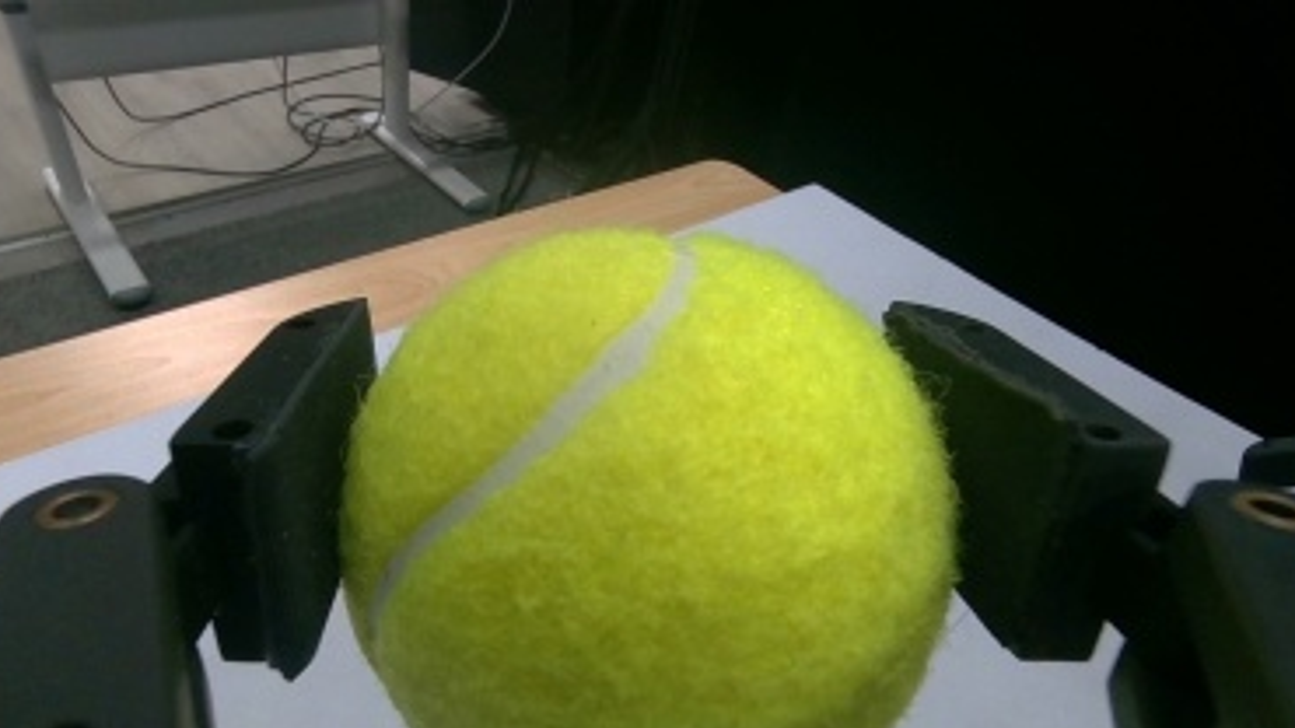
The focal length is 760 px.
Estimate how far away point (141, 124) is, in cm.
194.7
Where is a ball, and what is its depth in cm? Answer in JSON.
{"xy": [649, 526], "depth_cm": 6.8}
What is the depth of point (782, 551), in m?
0.069
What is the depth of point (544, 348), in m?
0.077
